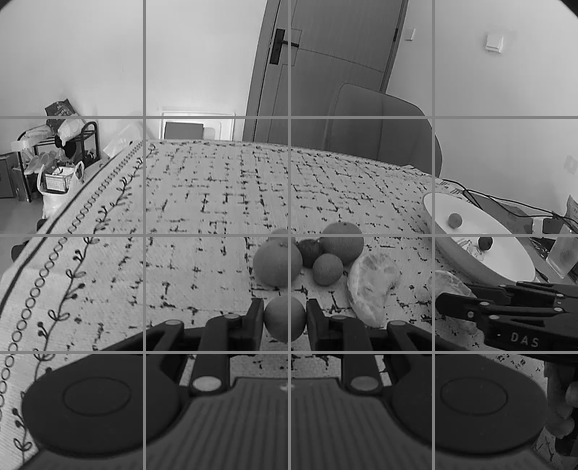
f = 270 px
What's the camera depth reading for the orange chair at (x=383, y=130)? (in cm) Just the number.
80.9

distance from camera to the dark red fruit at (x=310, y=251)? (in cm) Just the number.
23.2

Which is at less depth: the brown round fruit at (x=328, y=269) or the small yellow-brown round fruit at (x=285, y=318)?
small yellow-brown round fruit

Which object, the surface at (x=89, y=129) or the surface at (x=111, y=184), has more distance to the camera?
surface at (x=89, y=129)

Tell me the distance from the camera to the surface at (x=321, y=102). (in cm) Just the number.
155.9

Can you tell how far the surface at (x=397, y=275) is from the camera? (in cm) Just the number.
24.1

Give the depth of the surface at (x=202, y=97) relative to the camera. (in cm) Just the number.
141.6

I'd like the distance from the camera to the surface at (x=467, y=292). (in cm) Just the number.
19.2

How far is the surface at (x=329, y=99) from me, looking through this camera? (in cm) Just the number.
155.8

